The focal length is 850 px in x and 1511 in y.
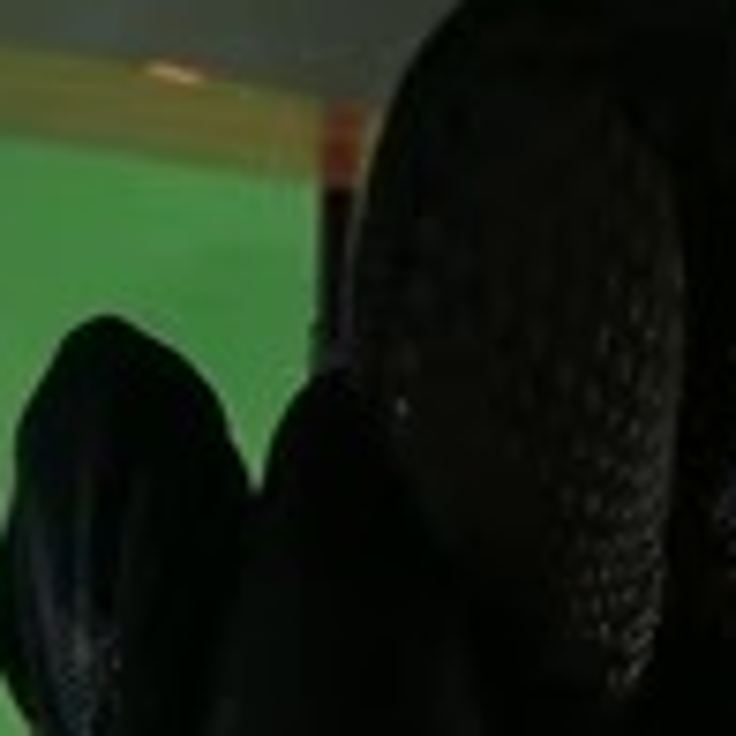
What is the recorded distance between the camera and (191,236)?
133.6 cm

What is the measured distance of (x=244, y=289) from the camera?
1346 mm

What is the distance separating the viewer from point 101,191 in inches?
51.88

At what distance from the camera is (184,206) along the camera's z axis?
4.379ft
